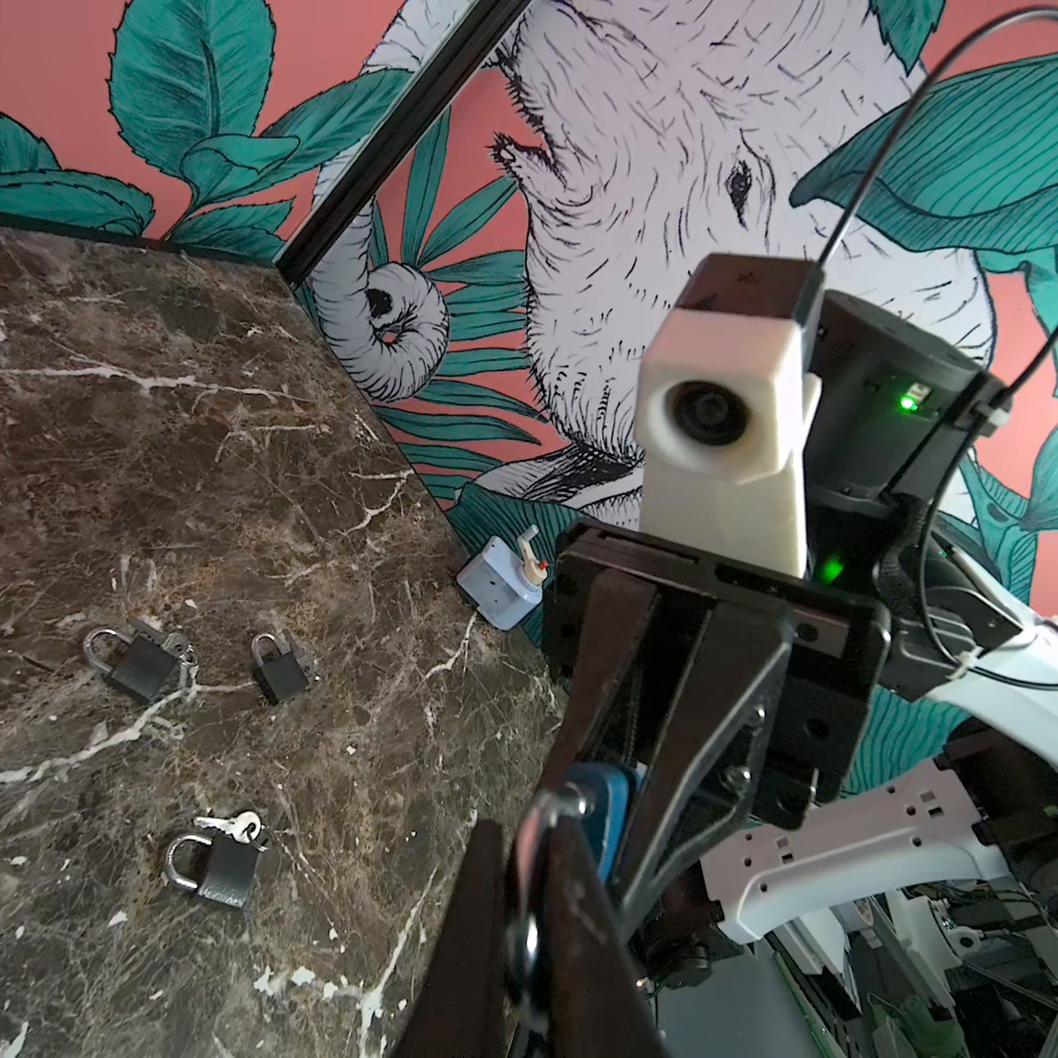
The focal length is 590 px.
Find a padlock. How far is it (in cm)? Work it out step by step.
Position in the image: (232, 861)
Edges: (166, 850), (255, 880)
Span in the image = sqrt((255 - 166)**2 + (880 - 850)**2) = 94 px
Real span ~ 5.2 cm
Depth = focal length * real span / span in the image = 590 * 5.2 / 94 = 32.6 cm
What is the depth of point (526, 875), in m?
0.081
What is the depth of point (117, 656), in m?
0.367
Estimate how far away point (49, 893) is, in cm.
28.7
